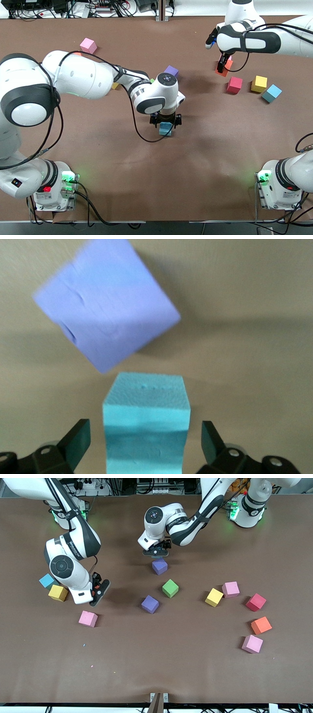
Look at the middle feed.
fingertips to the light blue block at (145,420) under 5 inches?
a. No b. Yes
b
